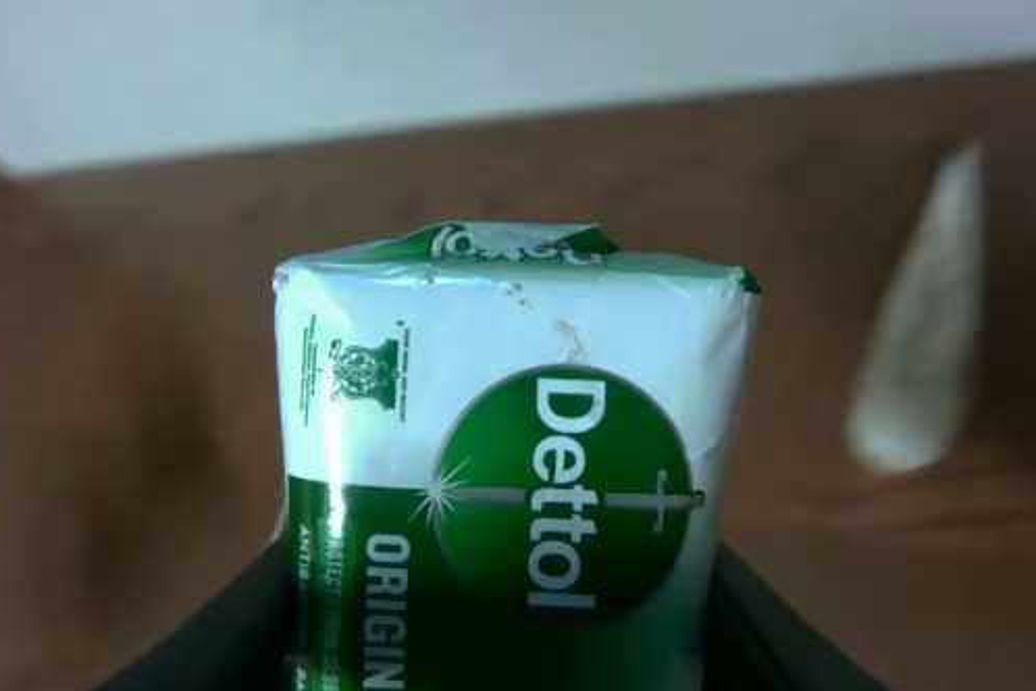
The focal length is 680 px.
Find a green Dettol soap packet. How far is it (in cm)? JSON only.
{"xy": [510, 356], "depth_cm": 7.1}
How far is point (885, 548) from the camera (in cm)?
36.4
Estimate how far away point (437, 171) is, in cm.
63.0
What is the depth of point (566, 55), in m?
0.55
